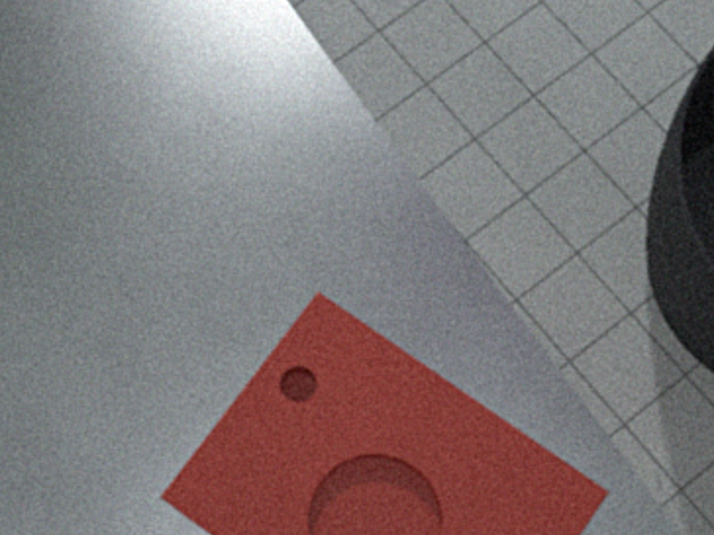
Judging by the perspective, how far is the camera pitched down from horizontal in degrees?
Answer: 70
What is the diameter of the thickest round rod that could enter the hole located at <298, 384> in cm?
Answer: 1.0
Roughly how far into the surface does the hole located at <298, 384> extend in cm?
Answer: 0.7
